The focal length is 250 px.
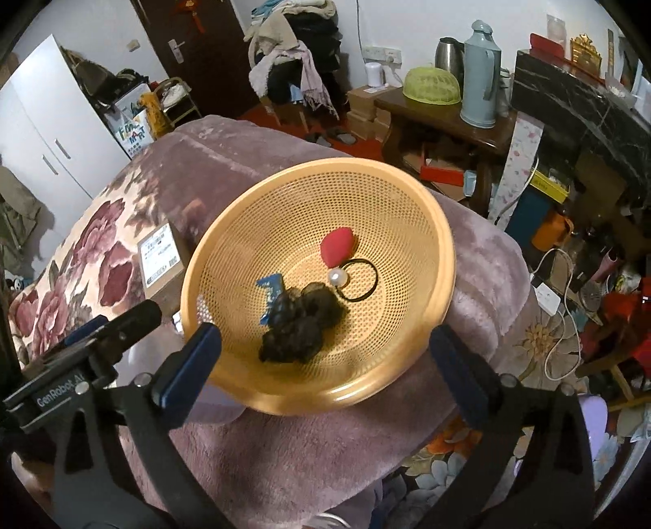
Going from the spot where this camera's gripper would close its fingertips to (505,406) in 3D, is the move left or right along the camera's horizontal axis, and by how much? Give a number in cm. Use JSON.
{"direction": "right", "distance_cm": 5.6}

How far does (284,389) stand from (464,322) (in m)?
0.210

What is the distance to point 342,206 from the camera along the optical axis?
319 mm

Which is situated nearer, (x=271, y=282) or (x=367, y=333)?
(x=367, y=333)

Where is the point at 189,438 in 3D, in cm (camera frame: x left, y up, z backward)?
(18.0, -24.3, -24.2)

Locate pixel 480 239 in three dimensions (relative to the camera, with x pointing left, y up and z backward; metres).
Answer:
(-0.234, 0.030, -0.316)

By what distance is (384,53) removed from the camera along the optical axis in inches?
40.65

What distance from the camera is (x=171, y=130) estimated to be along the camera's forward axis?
1360mm

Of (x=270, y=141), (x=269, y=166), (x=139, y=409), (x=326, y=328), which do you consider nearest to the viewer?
(x=139, y=409)

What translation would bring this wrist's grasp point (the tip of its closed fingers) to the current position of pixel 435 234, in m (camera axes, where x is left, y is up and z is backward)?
(-0.095, 0.058, -0.068)

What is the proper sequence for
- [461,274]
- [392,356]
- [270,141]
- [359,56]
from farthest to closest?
[359,56] > [270,141] > [461,274] > [392,356]

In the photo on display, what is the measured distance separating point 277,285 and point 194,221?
28.8 centimetres

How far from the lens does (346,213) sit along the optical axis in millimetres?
322

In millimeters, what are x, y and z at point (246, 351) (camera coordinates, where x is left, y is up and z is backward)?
(83, -101, -256)

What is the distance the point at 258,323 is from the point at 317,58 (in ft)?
4.744

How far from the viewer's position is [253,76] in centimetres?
122.8

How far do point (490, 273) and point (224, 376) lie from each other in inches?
13.06

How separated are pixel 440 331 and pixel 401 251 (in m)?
0.188

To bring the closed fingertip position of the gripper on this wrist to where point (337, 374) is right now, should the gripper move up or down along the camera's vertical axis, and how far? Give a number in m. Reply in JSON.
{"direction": "down", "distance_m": 0.075}

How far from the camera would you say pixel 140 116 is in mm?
1151

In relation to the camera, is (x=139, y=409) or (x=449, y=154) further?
(x=449, y=154)

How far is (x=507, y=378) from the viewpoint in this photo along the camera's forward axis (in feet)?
0.204

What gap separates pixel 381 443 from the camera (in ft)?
0.674

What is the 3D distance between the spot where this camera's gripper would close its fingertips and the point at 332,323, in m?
0.133

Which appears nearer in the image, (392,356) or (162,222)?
(392,356)

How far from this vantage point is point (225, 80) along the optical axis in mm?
1783

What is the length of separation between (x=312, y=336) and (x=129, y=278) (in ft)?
1.578
